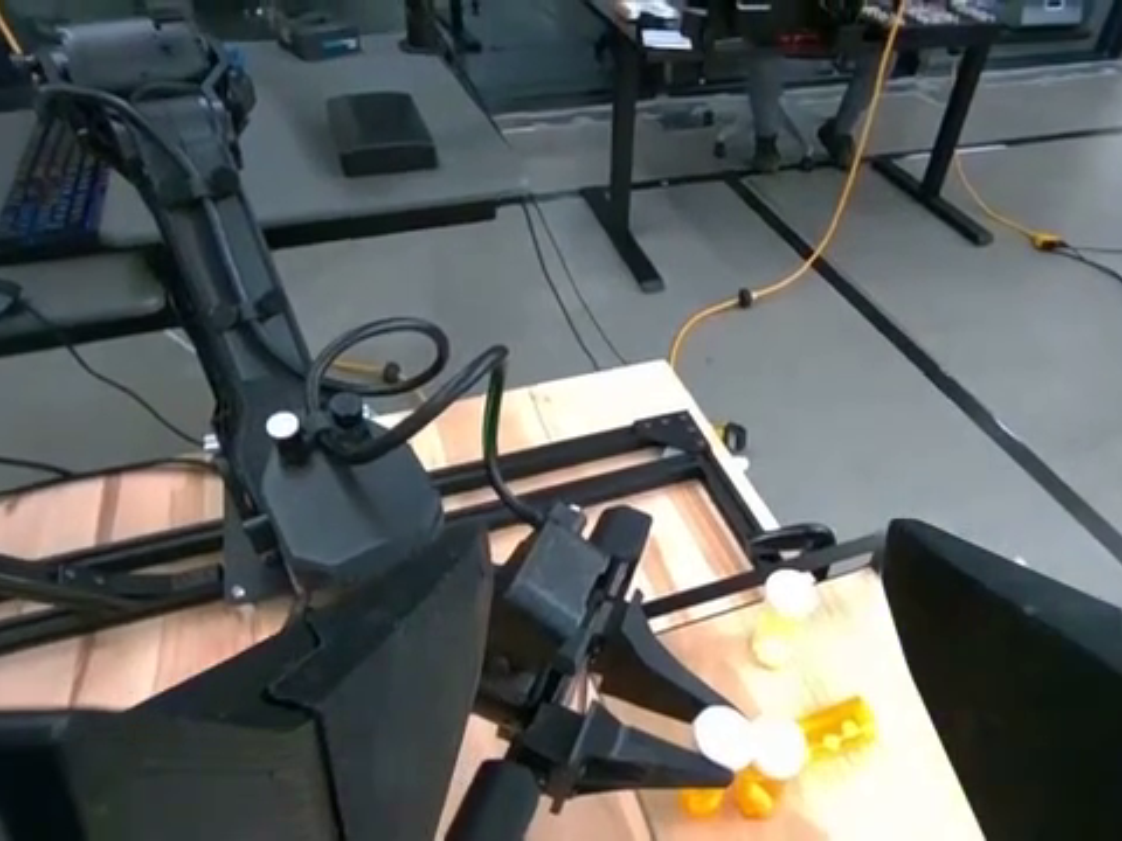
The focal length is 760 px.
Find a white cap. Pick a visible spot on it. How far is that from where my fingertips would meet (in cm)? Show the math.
Where the fingertips would meet: pixel (701, 549), depth ≈ 10.9 cm
White cap: pixel (723, 727), depth ≈ 34.1 cm
Ahead = object depth - fingertip depth = 34.1 - 10.9 = 23.2 cm
Right of the fingertips ≈ 3.2 cm
Down from the fingertips ≈ 12.0 cm
Total distance = sqrt(ahead^2 + right^2 + down^2) = sqrt(23.2^2 + 3.2^2 + 12.0^2) = 26.3 cm
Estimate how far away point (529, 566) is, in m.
0.32
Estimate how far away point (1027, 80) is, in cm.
431.5
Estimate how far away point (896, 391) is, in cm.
223.6
